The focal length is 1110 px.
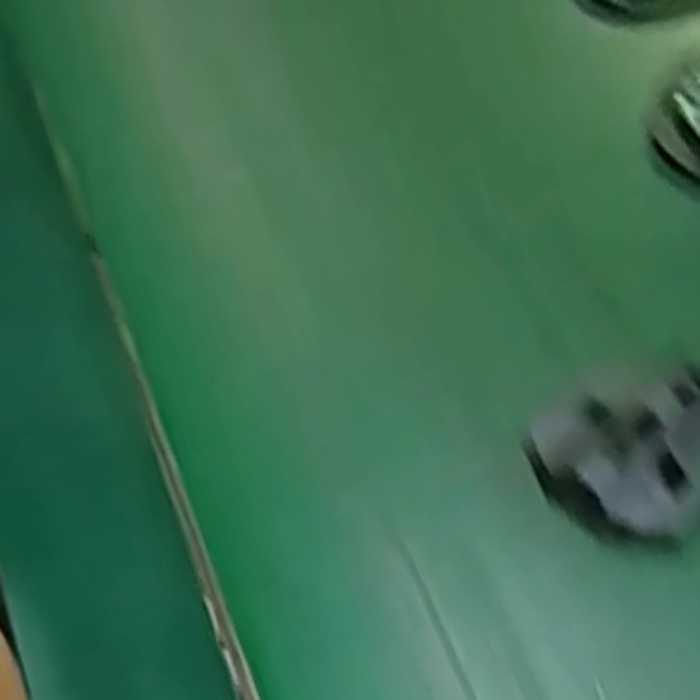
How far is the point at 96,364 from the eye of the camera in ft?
1.23

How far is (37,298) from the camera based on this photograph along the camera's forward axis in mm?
392

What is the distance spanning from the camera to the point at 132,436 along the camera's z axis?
1.185 ft

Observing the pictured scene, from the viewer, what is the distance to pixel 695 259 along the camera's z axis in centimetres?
40.1

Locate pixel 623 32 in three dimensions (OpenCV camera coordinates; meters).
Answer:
(0.111, -0.130, 0.444)

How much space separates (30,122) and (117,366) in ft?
0.36

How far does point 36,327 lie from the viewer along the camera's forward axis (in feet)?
1.27

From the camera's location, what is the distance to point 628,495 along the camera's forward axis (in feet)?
1.01

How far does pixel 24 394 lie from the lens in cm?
37.6

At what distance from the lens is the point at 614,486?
1.010 feet

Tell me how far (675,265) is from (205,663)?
0.722ft

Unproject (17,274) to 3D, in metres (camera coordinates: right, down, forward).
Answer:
(-0.112, -0.026, 0.397)

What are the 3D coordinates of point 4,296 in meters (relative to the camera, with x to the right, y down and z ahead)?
(-0.115, -0.018, 0.394)

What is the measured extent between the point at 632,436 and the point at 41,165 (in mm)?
232

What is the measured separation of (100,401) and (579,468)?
15.6cm

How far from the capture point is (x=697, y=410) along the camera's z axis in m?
0.33
